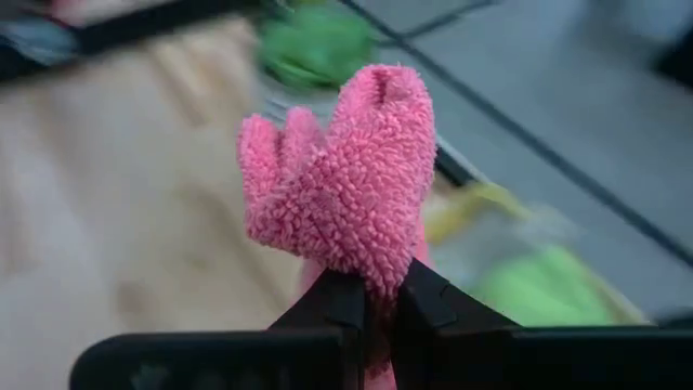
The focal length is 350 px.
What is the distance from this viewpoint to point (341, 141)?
86mm

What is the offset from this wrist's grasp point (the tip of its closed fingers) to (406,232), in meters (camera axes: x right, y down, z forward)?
(0.004, -0.010, -0.027)

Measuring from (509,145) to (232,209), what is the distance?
1.28 metres

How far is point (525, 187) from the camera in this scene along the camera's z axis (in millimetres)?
1278

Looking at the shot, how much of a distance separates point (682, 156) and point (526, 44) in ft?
2.73

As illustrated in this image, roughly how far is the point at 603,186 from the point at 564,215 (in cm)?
22.9

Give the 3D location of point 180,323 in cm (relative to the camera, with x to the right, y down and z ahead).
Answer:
(-15.1, 11.6, 31.8)

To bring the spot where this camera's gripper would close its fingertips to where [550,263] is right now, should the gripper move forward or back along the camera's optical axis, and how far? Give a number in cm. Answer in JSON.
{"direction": "forward", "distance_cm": 20.2}

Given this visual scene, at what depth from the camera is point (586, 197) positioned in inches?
49.99

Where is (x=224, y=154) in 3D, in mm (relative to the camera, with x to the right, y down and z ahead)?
(-148, -51, 428)

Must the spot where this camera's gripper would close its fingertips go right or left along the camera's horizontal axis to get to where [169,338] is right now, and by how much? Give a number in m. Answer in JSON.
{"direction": "left", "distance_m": 0.028}

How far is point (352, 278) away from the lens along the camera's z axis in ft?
0.25

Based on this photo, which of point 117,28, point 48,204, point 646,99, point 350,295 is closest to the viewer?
point 350,295

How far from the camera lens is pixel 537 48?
1.75 metres

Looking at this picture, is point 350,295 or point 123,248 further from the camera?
point 123,248

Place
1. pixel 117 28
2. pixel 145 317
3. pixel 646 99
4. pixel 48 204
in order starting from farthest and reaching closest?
pixel 646 99 > pixel 117 28 > pixel 48 204 > pixel 145 317

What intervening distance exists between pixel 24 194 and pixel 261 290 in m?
0.29

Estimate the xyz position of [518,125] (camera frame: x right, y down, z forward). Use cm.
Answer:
(71.6, -29.6, 145.3)

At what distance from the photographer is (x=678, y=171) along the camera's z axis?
1353 mm

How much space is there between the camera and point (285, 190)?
0.282ft

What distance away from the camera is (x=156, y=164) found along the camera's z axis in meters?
0.41

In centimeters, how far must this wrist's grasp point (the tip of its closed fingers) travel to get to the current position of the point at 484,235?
25.5

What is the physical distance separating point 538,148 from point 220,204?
4.474 ft

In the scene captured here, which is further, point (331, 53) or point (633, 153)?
point (633, 153)

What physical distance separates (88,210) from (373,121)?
406 millimetres

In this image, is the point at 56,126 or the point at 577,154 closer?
the point at 56,126

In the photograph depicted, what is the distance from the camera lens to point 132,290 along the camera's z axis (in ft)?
1.09
